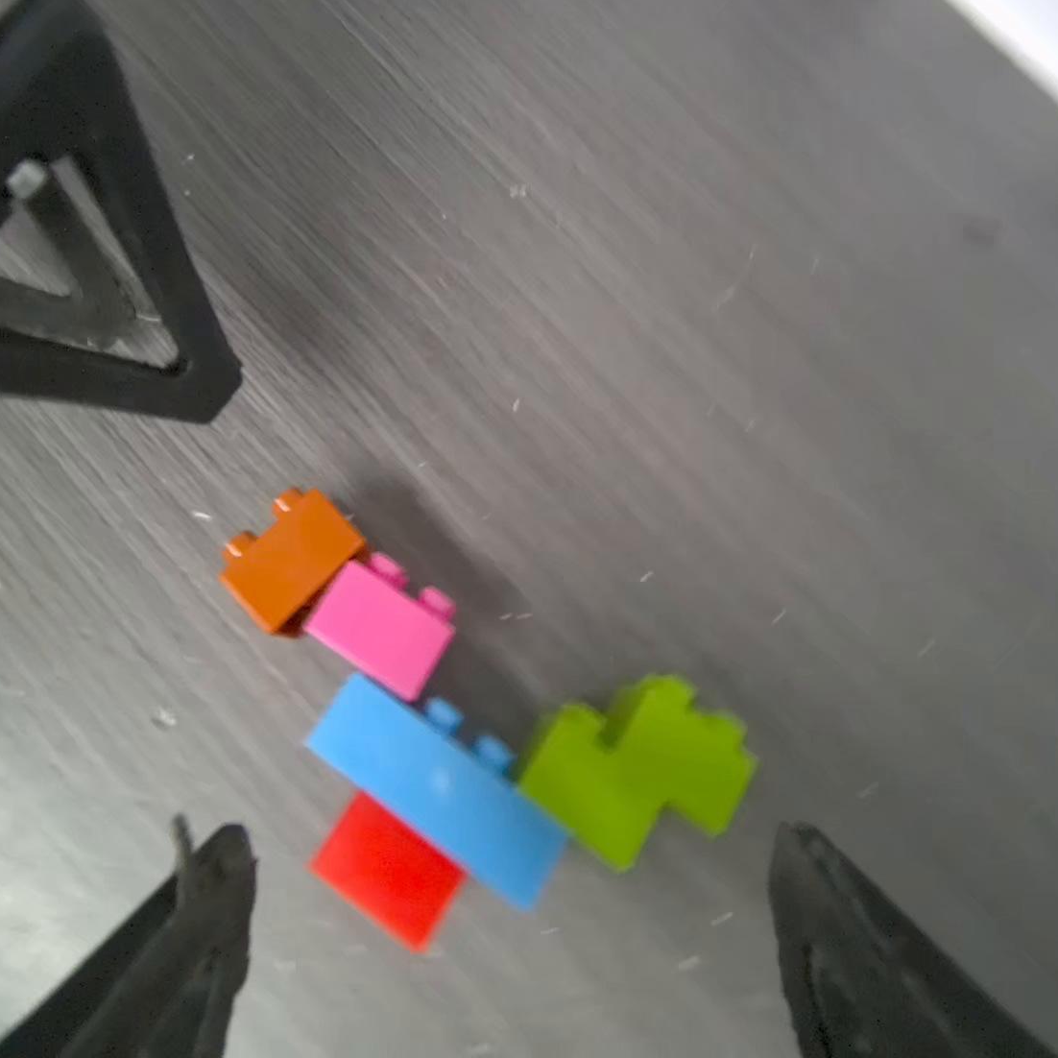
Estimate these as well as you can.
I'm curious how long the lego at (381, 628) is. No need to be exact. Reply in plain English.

I make the lego at (381, 628) about 32 mm.

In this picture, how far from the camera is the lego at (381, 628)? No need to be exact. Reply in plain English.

It's about 158 mm away.

